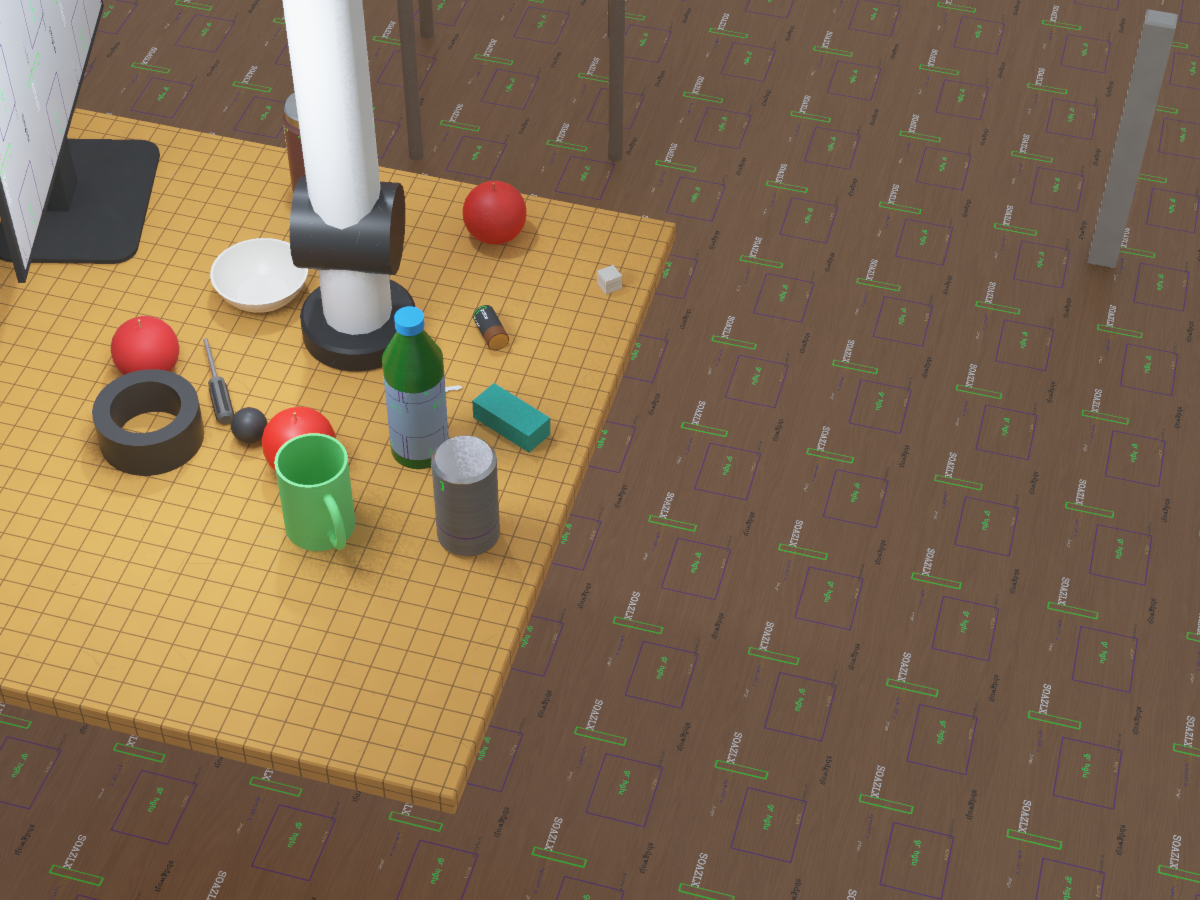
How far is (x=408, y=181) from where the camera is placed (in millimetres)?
2618

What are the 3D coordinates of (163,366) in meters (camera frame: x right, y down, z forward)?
(-0.481, -0.092, 2.352)

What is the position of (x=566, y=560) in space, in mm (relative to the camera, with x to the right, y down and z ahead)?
(-54, 176, 3405)

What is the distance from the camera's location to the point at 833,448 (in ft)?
11.715

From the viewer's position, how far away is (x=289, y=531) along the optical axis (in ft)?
7.283

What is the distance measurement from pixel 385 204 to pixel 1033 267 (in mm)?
1897

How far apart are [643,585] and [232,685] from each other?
133.7 cm

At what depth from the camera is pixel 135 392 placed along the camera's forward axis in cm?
232.6

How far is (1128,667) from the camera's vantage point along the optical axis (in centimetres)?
326.9

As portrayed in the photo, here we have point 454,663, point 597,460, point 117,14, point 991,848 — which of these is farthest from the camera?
point 117,14

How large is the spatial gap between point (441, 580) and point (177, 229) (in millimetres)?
637

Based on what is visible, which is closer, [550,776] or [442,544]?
[442,544]

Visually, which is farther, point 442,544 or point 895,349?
point 895,349

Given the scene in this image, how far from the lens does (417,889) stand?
9.850 feet

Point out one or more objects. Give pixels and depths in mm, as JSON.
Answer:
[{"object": "block", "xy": [511, 417], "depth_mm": 2315}, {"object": "bowl", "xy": [257, 275], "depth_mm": 2496}]

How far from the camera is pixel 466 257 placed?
99.45 inches

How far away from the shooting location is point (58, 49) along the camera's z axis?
246.3cm

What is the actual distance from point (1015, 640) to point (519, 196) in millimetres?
1234
